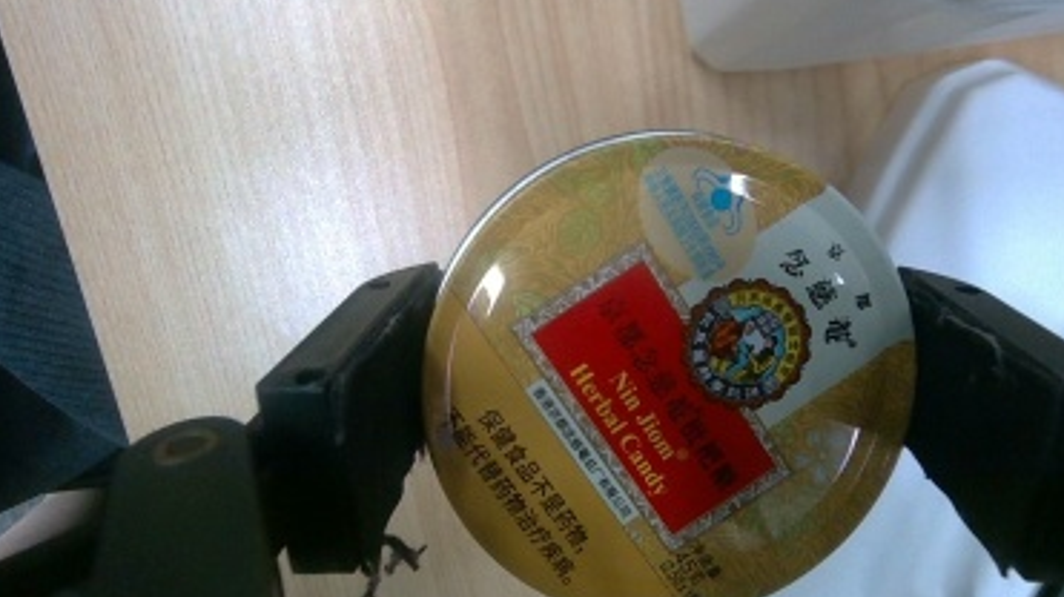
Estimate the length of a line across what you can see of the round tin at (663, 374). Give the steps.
True span ≈ 6.6 cm
Edge pixels: (425, 374), (913, 374)
Span in the image = 913 − 425 = 488 px
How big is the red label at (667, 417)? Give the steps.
True span ≈ 3.4 cm
Edge pixels: (588, 299), (725, 504)
Span in the image = √((725 − 588)² + (504 − 299)²) = 247 px
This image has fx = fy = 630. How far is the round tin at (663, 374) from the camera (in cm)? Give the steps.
Distance = focal length × true span ÷ span in the image = 630 × 6.6 ÷ 488 = 8.5 cm
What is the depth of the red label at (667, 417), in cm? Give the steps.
Distance = focal length × true span ÷ span in the image = 630 × 3.4 ÷ 247 = 8.7 cm
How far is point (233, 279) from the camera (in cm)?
18.7
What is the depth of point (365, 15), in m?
0.181
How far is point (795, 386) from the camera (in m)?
0.083
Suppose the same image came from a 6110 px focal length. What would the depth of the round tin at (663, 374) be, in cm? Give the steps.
Distance = focal length × true span ÷ span in the image = 6110 × 6.6 ÷ 488 = 82.6 cm
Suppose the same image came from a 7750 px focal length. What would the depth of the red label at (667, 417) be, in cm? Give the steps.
Distance = focal length × true span ÷ span in the image = 7750 × 3.4 ÷ 247 = 106.7 cm
